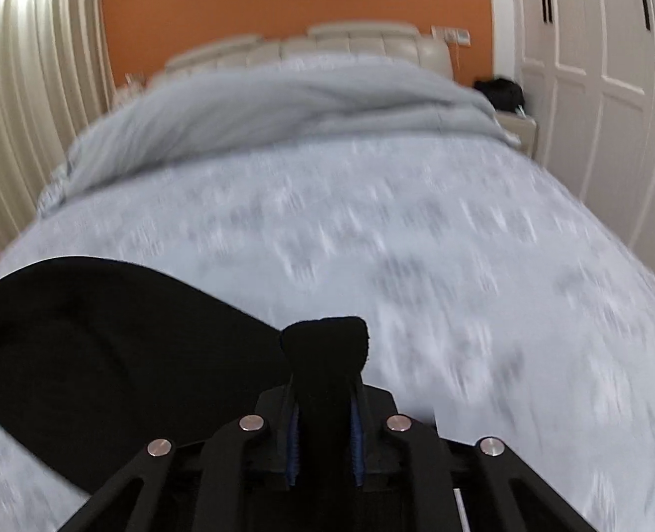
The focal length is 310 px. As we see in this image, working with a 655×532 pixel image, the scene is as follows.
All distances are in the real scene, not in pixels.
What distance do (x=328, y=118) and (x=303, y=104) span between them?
0.09 meters

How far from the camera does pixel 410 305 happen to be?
300mm

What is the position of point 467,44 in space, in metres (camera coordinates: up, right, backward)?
(1.448, 0.896, -1.431)

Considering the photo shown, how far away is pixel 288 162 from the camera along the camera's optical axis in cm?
70.1

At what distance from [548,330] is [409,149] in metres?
0.60

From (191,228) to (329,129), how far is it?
54.9cm

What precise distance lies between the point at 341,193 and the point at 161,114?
2.132 feet

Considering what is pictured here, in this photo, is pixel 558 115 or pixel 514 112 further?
pixel 514 112

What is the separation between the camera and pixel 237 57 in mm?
1414

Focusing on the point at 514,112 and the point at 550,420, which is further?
the point at 514,112

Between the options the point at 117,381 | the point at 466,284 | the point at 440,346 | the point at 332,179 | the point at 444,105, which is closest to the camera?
the point at 117,381

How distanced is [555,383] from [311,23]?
1.99m

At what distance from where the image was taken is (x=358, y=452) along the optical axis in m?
0.07

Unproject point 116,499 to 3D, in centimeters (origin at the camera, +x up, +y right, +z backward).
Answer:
(-5.0, -4.7, -4.0)

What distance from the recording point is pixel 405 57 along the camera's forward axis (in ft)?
4.31

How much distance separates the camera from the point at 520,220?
1.387 feet

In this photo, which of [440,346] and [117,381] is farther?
[440,346]

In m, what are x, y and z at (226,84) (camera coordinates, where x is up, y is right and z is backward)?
(0.532, -0.291, -0.742)

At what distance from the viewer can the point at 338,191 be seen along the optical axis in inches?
21.25

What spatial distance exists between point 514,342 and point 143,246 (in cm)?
54.3

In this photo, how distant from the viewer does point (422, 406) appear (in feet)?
0.69

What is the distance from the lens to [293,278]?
35.3 centimetres

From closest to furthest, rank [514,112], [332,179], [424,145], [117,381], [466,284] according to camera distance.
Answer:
[117,381] → [466,284] → [332,179] → [424,145] → [514,112]
